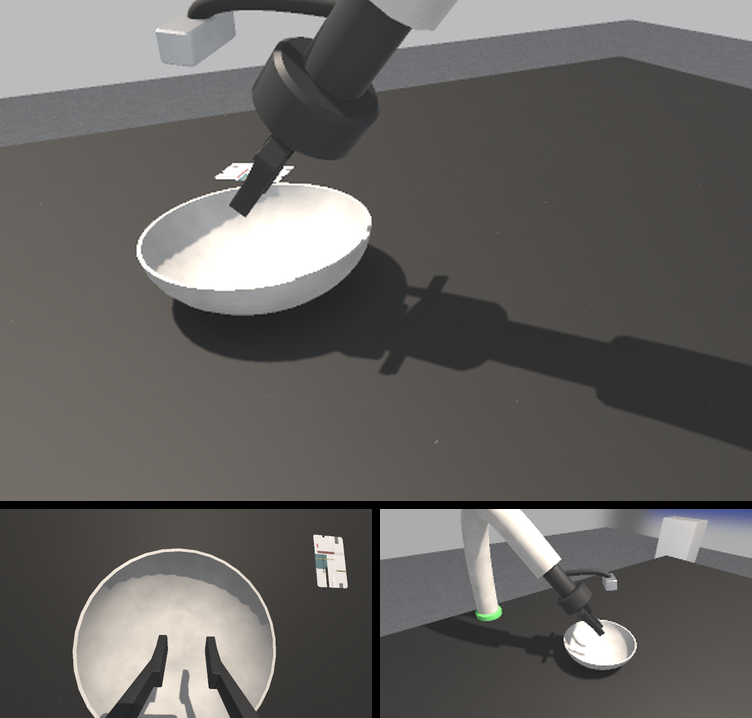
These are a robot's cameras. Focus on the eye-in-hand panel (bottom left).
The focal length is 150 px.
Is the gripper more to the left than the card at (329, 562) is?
Yes

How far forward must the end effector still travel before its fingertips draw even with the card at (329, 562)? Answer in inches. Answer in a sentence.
The remaining forward travel before the fingers are even with the card at (329, 562) is 6.5 in.

